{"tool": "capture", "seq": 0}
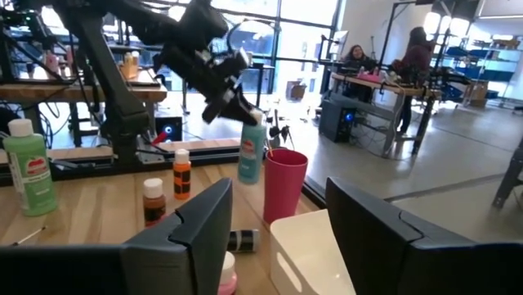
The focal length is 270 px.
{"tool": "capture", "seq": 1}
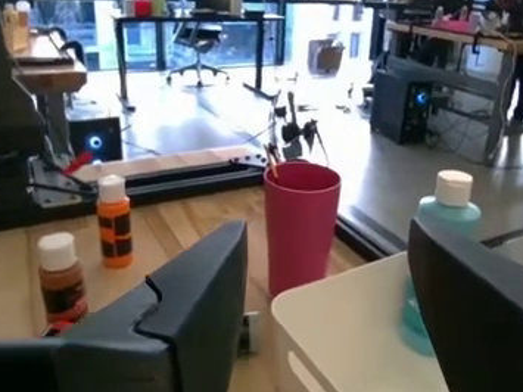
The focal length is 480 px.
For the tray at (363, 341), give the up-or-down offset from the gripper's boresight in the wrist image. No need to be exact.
Down: 0.25 m
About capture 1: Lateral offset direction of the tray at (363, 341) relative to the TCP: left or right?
Right
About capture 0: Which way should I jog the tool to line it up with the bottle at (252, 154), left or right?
Left
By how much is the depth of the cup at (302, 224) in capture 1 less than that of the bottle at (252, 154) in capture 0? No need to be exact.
0.09 m
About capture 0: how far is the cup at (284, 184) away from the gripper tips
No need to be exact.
0.35 m
